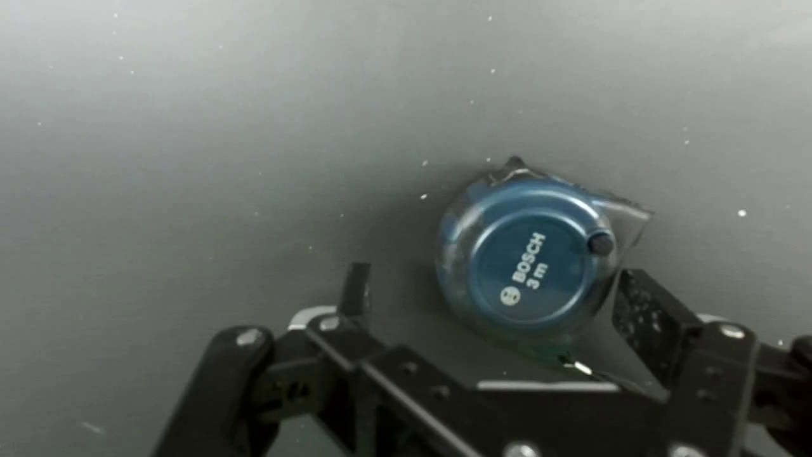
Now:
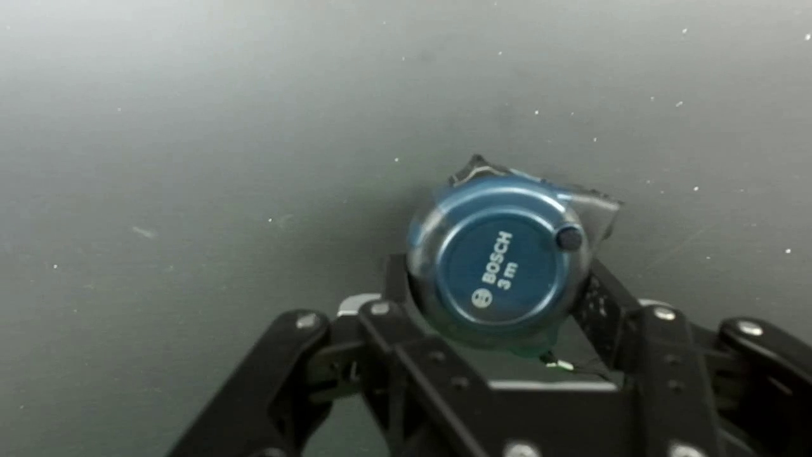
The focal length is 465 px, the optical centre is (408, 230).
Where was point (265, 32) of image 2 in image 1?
[238, 267]
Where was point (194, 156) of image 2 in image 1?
[153, 366]
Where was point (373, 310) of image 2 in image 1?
on the gripper
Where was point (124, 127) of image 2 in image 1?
[84, 332]
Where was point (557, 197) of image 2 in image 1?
moved
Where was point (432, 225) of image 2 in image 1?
moved
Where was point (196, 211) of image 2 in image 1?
[149, 415]
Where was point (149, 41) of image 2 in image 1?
[119, 260]
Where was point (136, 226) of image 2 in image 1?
[86, 421]
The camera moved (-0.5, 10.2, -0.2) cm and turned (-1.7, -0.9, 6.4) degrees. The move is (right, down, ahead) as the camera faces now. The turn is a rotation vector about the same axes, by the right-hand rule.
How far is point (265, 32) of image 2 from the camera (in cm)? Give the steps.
In image 1: (238, 267)
Lens distortion: small
Corrected for the turn = (238, 267) rotated by (1.7, 0.9, -6.4) degrees = (251, 271)
Disparity in y = 271 - 32 = 239 px
Pixels from centre = 271 - 230 = 41 px
Depth = (focal length * move down - pixels from centre * move ahead) / disparity = (465 * 10.2 - 41 * (-0.2)) / 239 = (4743 - (-8.2)) / 239 = 4751.2 / 239 = 19.9 cm
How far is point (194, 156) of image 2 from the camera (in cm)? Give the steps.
In image 1: (153, 366)
Lens distortion: small
Corrected for the turn = (153, 366) rotated by (1.7, 0.9, -6.4) degrees = (180, 377)
Disparity in y = 377 - 156 = 221 px
Pixels from centre = 377 - 230 = 147 px
Depth = (focal length * move down - pixels from centre * move ahead) / disparity = (465 * 10.2 - 147 * (-0.2)) / 221 = (4743 - (-29.4)) / 221 = 4772.4 / 221 = 21.6 cm
